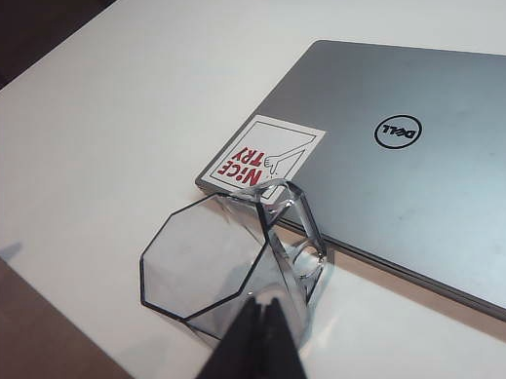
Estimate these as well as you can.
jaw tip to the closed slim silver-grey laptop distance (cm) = 27
